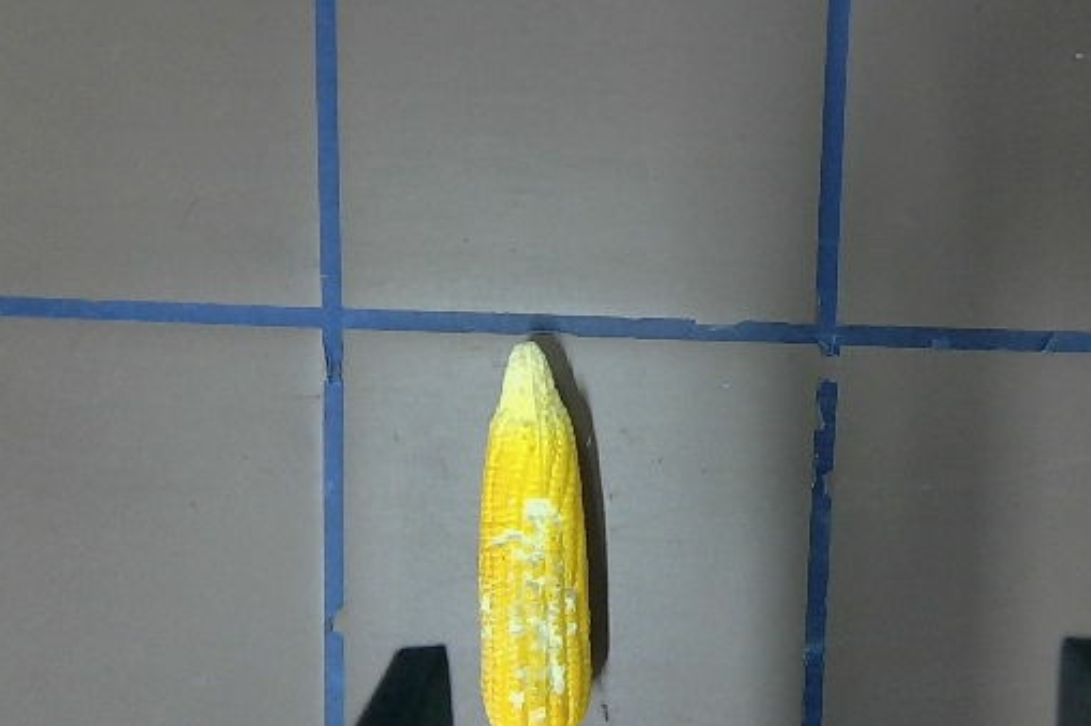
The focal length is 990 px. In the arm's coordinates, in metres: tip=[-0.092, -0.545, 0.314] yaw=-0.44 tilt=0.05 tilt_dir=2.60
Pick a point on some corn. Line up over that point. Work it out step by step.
Corn: pixel (531, 550)
Spot straight below the gripper: (730, 361)
Error right in the image ≈ -0.091 m
Error up in the image ≈ -0.082 m
Image right, in the arm's axes = (cos(yaw), sin(yaw)) = (cos(-0.44), sin(-0.44)) = (0.905, -0.426)
Image up, in the arm's axes = (-sin(yaw), cos(yaw)) = (0.426, 0.905)
Move = error right × image right + error up × image up = -0.091 × (0.905, -0.426) + (-0.082) × (0.426, 0.905) = (-0.117, -0.035) m
Goal = tip + move = (-0.092, -0.545) + (-0.117, -0.035) = (-0.209, -0.580) m
Length of the move = √((-0.117)² + (-0.035)²) = 0.122 m
Lined up before moving (within 0.02 m)? 0.122 ≥ 0.02, so no
